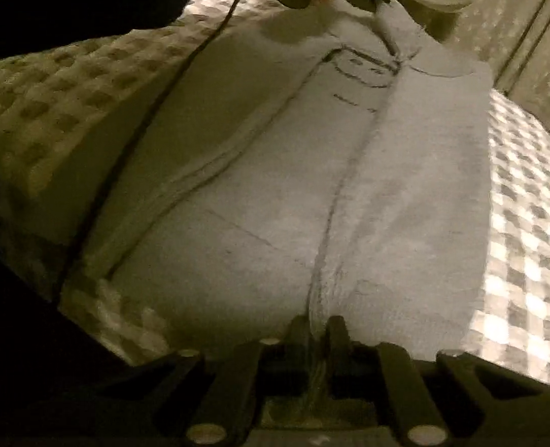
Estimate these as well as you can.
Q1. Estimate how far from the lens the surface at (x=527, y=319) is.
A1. 183 mm

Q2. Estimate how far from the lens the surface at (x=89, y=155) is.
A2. 200 mm

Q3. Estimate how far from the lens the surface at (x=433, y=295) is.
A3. 179 mm

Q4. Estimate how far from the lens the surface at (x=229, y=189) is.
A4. 208 mm

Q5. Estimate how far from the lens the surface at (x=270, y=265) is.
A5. 181 mm

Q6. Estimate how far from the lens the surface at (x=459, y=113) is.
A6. 322 mm

